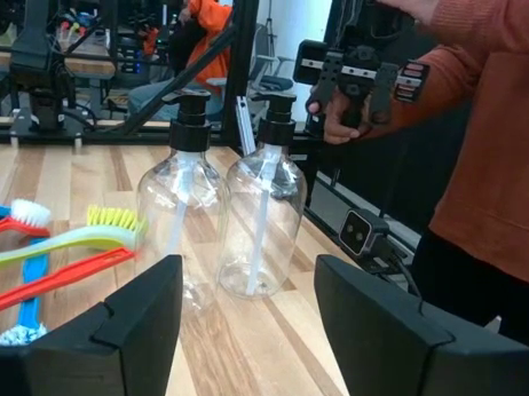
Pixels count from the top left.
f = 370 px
### Distance the end effector must still advance to come level with the bottle at column 267, row 183?
Approx. 7.9 inches

### Please report the left/right offset of the blue handle at column 36, row 264 from the gripper.
7.2 inches to the left

### What is the forward (approach-axis) distance from the jaw tips to the blue handle at column 36, row 264?
Approx. 8.4 inches

### Looking at this frame, should the TCP go left to align with the red brush handle at column 96, row 263? True or false?
True

